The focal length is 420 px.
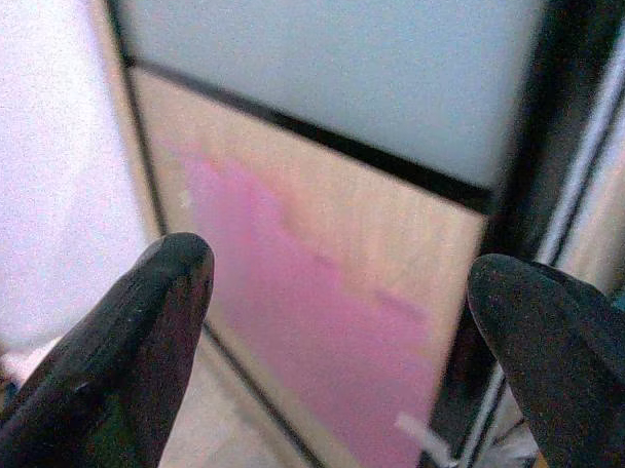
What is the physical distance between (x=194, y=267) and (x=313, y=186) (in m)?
0.356

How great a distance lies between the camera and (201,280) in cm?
9.0

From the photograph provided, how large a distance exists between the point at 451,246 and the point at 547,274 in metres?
0.239

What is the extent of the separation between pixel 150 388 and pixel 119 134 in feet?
3.014

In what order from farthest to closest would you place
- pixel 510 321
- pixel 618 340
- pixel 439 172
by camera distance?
pixel 439 172
pixel 510 321
pixel 618 340

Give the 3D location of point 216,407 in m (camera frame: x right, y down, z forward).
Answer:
(-0.214, 0.389, 0.931)

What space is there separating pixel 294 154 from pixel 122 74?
56.0 centimetres

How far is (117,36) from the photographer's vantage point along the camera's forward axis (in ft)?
2.574

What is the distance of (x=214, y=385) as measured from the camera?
0.980m

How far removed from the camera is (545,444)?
0.247 ft

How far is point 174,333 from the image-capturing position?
2.93 inches

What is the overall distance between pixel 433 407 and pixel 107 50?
2.720ft

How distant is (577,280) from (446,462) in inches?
16.42

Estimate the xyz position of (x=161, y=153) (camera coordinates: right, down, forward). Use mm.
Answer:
(-303, -163, 849)

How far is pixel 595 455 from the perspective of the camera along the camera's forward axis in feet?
0.203

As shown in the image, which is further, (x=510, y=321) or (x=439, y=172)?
(x=439, y=172)

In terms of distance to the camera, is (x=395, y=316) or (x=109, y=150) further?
(x=109, y=150)

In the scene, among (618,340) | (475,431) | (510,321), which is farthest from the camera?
(475,431)

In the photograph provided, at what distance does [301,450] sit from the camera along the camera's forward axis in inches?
30.82

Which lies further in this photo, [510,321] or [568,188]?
[568,188]

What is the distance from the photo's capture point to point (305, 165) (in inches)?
17.13

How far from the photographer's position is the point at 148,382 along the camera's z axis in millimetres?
66

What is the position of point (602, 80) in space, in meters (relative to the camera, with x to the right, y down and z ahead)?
(0.147, -0.078, 0.209)
